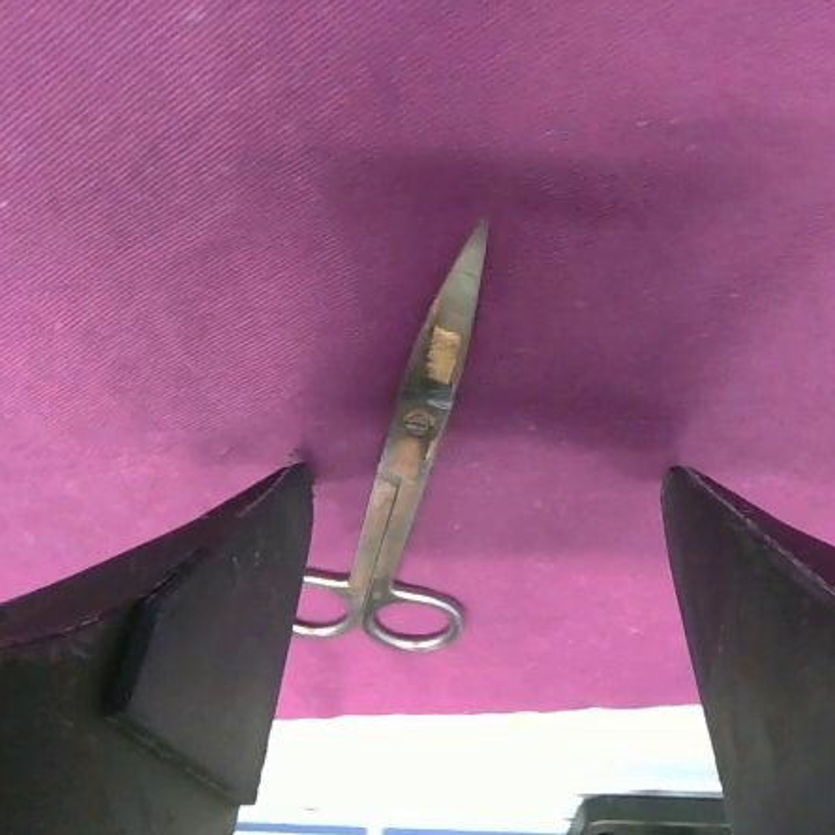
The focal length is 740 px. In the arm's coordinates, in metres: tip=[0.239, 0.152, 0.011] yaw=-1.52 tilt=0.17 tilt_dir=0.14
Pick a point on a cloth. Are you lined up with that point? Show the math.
Cloth: pixel (192, 167)
Spot straight below the gripper: (487, 472)
Error right in the image ~ -0.043 m
Error up in the image ~ 0.066 m
Image right, in the arm's axes = (cos(yaw), sin(yaw)) = (cos(-1.52), sin(-1.52)) = (0.051, -0.999)
Image up, in the arm's axes = (-sin(yaw), cos(yaw)) = (0.999, 0.051)
Move = error right * image right + error up * image up = -0.043 * (0.051, -0.999) + 0.066 * (0.999, 0.051) = (0.064, 0.046) m
New position = tip + move = (0.239, 0.152) + (0.064, 0.046) = (0.303, 0.198) m
Distance to move = sqrt(0.064**2 + 0.046**2) = 0.079 m
Lined up (within 0.02 m)? 0.079 >= 0.02, so no
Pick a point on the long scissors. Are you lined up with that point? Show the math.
Long scissors: pixel (368, 590)
Spot straight below the gripper: (487, 472)
Error right in the image ~ -0.030 m
Error up in the image ~ -0.046 m
Image right, in the arm's axes = (cos(yaw), sin(yaw)) = (cos(-1.52), sin(-1.52)) = (0.051, -0.999)
Image up, in the arm's axes = (-sin(yaw), cos(yaw)) = (0.999, 0.051)
Move = error right * image right + error up * image up = -0.030 * (0.051, -0.999) + (-0.046) * (0.999, 0.051) = (-0.047, 0.028) m
New position = tip + move = (0.239, 0.152) + (-0.047, 0.028) = (0.192, 0.180) m
Distance to move = sqrt((-0.047)**2 + 0.028**2) = 0.055 m
Lined up (within 0.02 m)? 0.055 >= 0.02, so no
